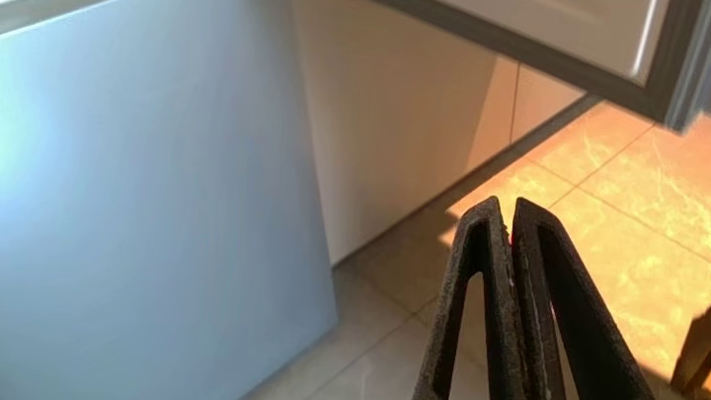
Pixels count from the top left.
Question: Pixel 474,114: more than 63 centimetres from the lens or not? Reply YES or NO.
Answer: YES

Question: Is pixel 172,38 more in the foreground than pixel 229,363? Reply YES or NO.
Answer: YES

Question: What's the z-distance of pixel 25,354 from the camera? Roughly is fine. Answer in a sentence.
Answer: The depth of pixel 25,354 is 84 centimetres.

